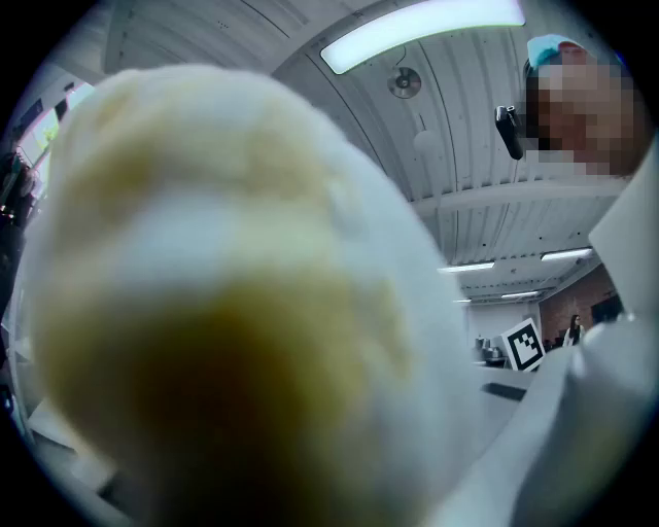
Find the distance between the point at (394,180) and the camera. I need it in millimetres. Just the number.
1530

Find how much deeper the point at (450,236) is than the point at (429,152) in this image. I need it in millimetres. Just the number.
967

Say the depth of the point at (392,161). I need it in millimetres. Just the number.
1331

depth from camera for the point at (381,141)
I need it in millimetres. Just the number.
1174

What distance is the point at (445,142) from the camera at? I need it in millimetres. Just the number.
983

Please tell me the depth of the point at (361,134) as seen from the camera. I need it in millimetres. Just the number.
1146

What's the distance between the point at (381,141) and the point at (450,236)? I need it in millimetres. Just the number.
1833

